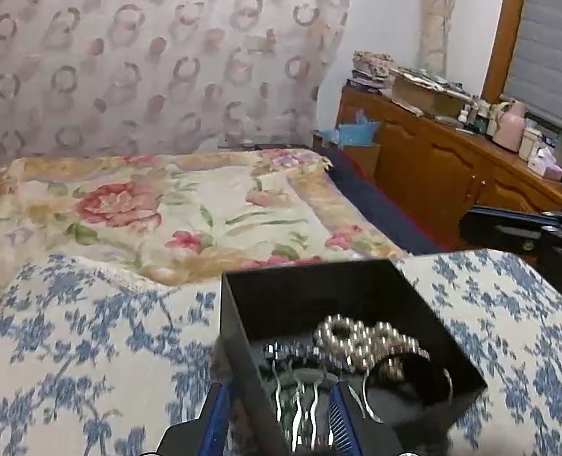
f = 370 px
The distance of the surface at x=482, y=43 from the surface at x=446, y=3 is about 0.33 m.
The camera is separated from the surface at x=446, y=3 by 1.73 m.
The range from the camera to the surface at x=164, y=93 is 1.83 m.
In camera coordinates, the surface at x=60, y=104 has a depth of 1.60 m.
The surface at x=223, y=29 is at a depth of 1.78 m.
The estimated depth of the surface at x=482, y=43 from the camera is 1.68 m.
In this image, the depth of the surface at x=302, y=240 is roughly 0.93 m.
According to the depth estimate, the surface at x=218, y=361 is 0.24 m from the camera.
